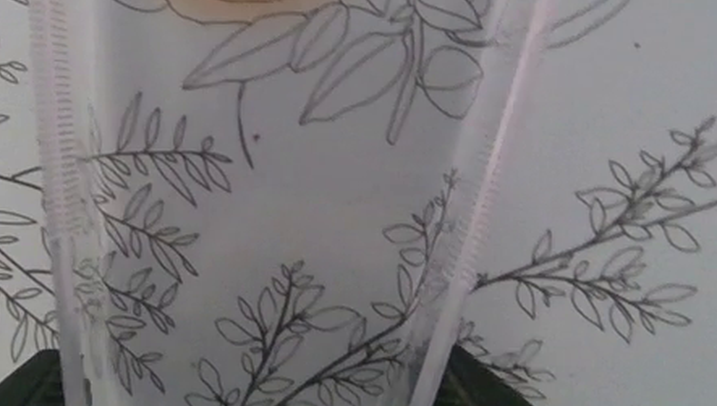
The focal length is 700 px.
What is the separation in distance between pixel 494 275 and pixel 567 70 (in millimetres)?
30

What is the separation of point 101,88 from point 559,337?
73mm

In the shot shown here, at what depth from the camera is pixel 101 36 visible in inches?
3.75

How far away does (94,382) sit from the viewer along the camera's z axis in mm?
101

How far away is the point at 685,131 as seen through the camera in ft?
0.326

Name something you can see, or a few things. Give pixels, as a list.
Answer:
- clear cover (269, 157)

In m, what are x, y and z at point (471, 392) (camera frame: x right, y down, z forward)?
(0.012, 0.021, 0.083)

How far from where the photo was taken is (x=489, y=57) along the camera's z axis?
9.7 cm

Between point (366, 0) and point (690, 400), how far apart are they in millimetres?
69

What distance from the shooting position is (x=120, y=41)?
3.76 inches

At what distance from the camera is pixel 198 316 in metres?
0.100

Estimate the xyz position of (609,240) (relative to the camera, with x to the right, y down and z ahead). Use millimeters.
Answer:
(33, 5, 101)

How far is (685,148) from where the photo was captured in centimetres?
10.0

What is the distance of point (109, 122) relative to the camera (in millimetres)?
97
